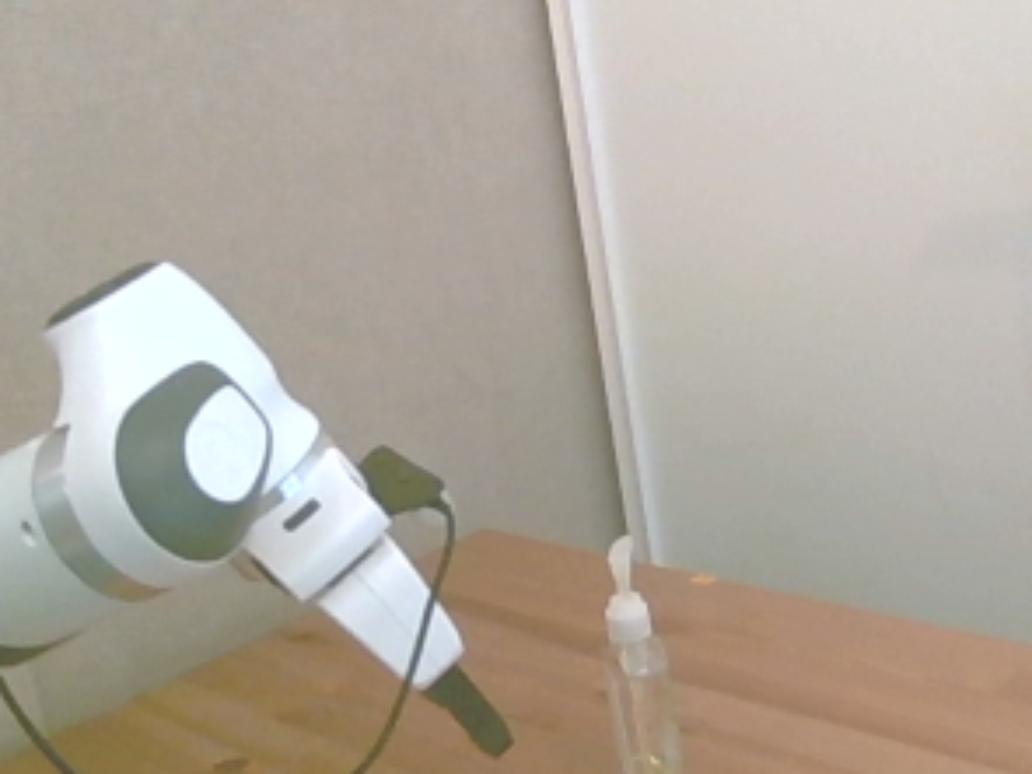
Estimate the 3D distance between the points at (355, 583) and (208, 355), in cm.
13.8
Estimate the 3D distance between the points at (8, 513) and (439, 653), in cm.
22.2
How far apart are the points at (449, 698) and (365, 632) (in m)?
0.098
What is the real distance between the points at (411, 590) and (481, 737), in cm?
13.6
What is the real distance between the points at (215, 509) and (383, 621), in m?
0.116
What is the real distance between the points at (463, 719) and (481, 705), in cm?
1.3
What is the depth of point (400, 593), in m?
0.728
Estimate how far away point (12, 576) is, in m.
0.647
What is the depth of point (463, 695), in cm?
80.3
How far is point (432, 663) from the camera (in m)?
0.739
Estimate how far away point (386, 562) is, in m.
0.729
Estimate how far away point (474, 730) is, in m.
0.815
